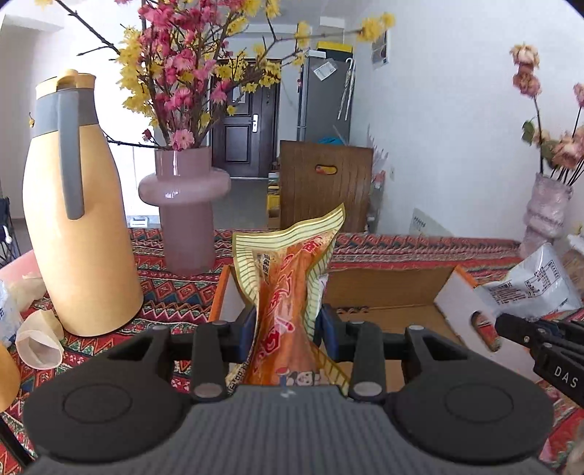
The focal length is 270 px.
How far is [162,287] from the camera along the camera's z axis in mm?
385

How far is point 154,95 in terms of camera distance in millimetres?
271

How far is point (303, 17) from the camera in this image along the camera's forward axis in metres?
2.863

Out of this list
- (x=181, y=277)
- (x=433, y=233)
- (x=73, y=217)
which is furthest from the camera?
(x=433, y=233)

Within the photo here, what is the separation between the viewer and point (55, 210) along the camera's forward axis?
0.200m

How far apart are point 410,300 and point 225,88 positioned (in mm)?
392

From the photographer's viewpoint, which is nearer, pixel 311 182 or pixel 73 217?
pixel 73 217

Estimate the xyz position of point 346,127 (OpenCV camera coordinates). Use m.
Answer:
(0.637, -1.287, 2.803)

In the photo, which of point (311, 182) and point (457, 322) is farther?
point (311, 182)

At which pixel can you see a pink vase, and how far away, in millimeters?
(184, 205), 375 millimeters

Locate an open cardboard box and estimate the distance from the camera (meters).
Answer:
(387, 292), 0.357 meters

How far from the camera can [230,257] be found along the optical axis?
0.483 m

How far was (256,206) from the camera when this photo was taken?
3297mm

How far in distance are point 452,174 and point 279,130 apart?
376.2 cm

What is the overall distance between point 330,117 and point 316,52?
78.3cm

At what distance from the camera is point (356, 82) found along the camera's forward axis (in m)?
2.504

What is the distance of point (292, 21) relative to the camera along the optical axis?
303.1 centimetres

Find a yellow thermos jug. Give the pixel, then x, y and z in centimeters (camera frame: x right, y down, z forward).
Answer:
(77, 219), at (-21.3, -2.4, 21.3)

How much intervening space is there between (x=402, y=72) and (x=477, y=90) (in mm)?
837

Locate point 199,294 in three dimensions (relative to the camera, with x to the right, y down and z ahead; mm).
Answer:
(-130, 74, 378)
